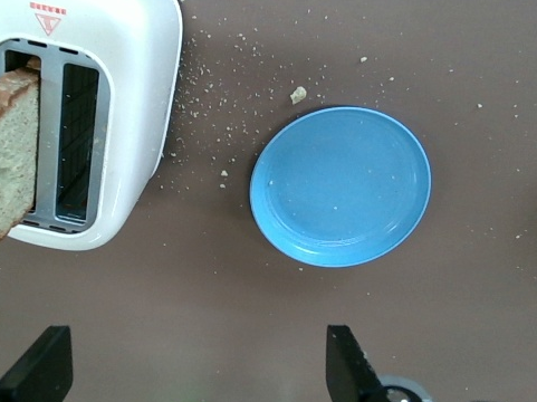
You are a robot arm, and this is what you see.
Quick check: the blue plate wider than 8.4 centimetres? Yes or no?
Yes.
When you look at this photo, can you tell me which of the two, the white toaster or the blue plate, is positioned farther away from the camera that took it?
The blue plate.
